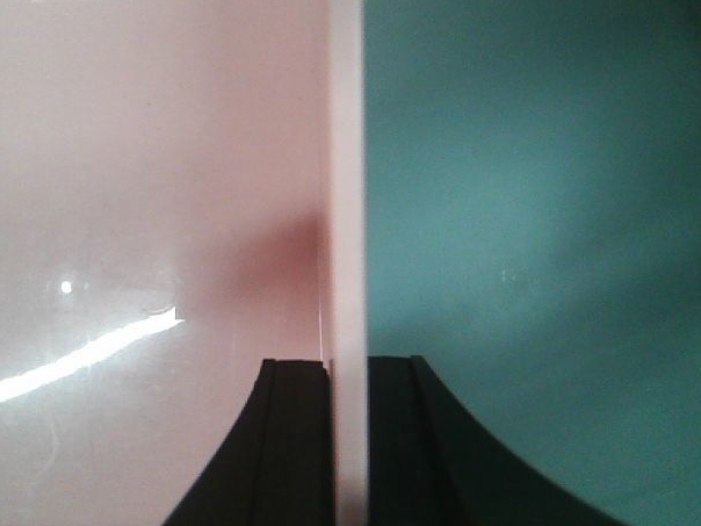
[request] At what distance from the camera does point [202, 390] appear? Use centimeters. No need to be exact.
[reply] About 18 cm
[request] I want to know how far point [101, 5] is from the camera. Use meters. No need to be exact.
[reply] About 0.18 m
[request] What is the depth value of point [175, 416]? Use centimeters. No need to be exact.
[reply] About 18 cm
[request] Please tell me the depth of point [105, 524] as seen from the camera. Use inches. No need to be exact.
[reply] About 7 in
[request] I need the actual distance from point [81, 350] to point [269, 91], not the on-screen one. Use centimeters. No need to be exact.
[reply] About 10 cm
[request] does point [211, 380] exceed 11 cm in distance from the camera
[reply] Yes
